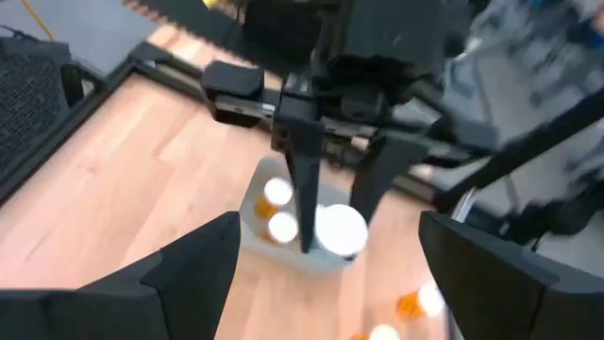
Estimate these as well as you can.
<question>Estimate how far from the lens the round white cap at (341, 228) is. Round it. Don't use digits.</question>
<answer>six inches</answer>
<question>What's the minimum gripper opening that fits around the round white cap at (341, 228)? Round it. Don't use digits.</question>
<answer>one inch</answer>
<question>Let me check the distance from the round white cap at (341, 228) to the small bottle at (277, 193). Round it. Don't use digits.</question>
<answer>thirteen inches</answer>
